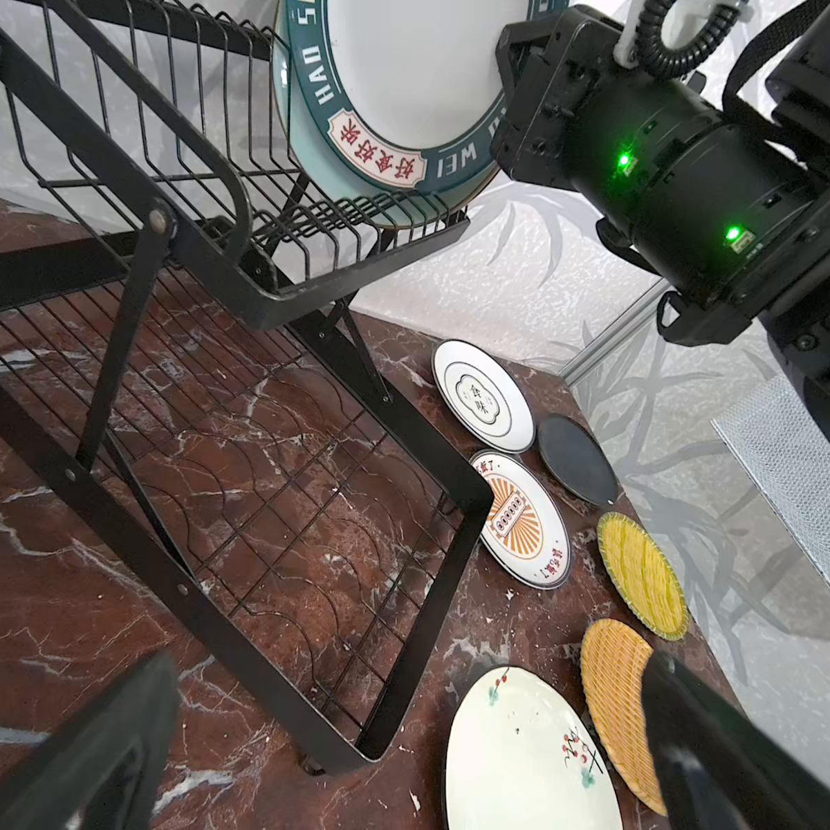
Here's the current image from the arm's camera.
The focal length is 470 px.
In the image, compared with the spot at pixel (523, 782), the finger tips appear higher.
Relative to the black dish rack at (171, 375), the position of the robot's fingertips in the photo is lower.
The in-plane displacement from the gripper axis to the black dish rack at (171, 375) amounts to 22.3 centimeters left and 7.9 centimeters down.
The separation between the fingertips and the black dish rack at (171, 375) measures 41.4 centimeters.
